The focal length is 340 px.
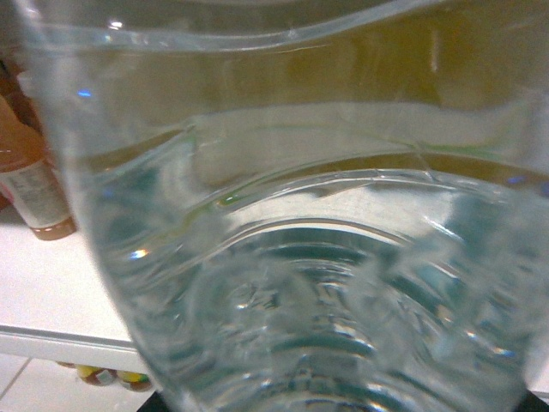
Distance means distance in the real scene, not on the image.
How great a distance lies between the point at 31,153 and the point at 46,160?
1.7 centimetres

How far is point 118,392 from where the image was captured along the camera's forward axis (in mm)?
590

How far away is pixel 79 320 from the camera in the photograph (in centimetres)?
34.3

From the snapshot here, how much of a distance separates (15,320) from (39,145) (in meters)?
0.189

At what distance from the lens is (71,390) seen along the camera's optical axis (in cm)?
60.0

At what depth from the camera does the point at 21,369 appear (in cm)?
64.0

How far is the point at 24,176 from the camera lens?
14.97 inches

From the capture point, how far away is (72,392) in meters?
0.597

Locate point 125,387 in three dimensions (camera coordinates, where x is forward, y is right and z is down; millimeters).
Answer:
(587, -265, 299)

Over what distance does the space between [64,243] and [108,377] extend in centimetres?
30.3

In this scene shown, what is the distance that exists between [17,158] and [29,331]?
0.601 ft

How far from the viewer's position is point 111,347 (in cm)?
32.2

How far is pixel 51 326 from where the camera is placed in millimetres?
340

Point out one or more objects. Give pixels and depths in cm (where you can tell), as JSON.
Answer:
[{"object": "white shelf board", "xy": [52, 291]}, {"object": "white label", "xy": [31, 184], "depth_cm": 38.9}]

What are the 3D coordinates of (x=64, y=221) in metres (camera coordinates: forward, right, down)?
(0.433, -0.272, 0.011)
